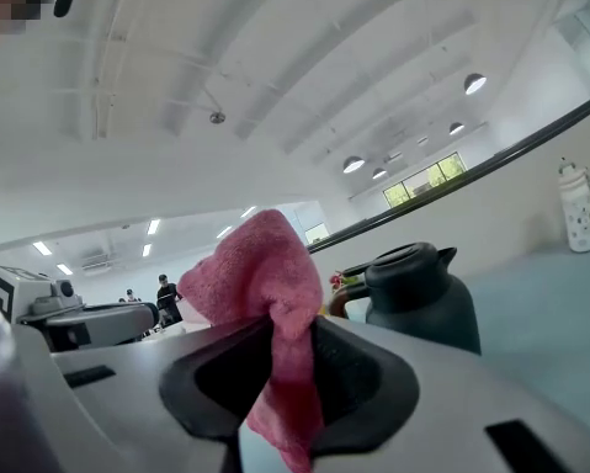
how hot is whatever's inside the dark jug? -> can't tell from a photo
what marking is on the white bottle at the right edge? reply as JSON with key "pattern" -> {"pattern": "spots"}
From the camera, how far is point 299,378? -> 9.2 cm
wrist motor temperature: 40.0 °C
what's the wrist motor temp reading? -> The wrist motor is reading 40.0 °C.
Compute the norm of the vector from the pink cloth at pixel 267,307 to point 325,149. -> 555.7 cm
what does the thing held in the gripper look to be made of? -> soft, fuzzy fabric
